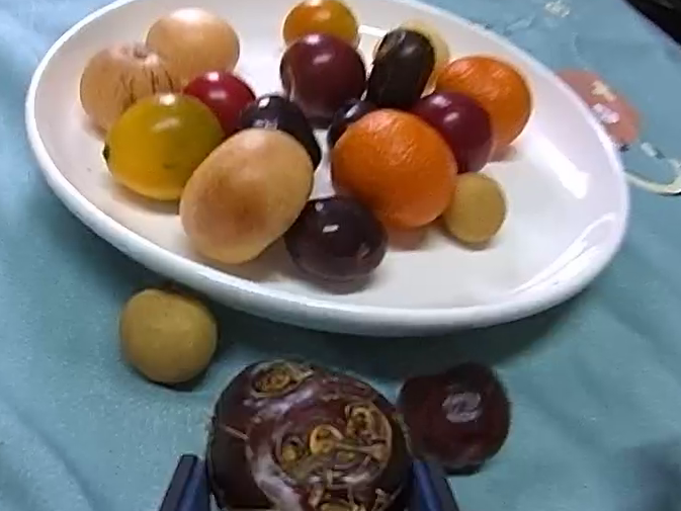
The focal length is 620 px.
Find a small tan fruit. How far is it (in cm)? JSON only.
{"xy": [166, 336], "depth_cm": 16.9}
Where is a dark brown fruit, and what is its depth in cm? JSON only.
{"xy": [309, 459], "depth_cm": 11.0}
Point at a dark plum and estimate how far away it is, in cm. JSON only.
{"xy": [454, 416], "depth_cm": 16.7}
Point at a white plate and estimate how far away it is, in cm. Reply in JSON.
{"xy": [561, 235], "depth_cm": 24.1}
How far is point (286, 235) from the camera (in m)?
0.20
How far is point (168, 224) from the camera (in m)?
0.22
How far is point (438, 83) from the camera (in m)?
0.27
